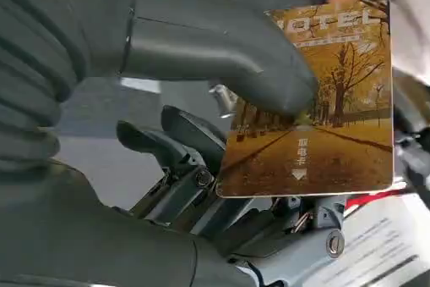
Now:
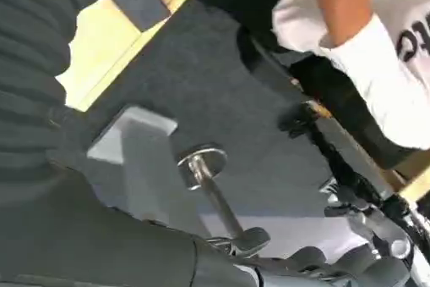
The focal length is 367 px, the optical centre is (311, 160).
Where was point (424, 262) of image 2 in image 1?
out of view
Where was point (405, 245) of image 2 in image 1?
out of view
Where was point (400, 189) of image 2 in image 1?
out of view
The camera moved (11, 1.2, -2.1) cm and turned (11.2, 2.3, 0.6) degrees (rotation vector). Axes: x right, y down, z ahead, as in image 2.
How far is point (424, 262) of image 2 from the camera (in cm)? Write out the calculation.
Same point in image 1: out of view, so can't triangulate
Estimated depth ≈ 173.5 cm
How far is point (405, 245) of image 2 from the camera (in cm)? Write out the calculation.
Same point in image 1: out of view, so can't triangulate
Estimated depth ≈ 173.3 cm
